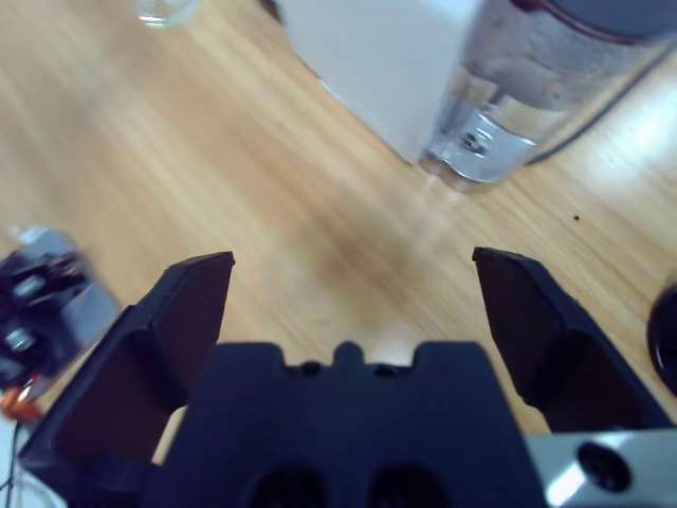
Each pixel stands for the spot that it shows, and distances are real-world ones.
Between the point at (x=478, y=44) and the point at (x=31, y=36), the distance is 478 mm.
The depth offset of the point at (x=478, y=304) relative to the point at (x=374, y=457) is 218 mm.
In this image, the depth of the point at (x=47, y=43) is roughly 322 mm.
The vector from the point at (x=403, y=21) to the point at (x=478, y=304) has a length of 203 mm.
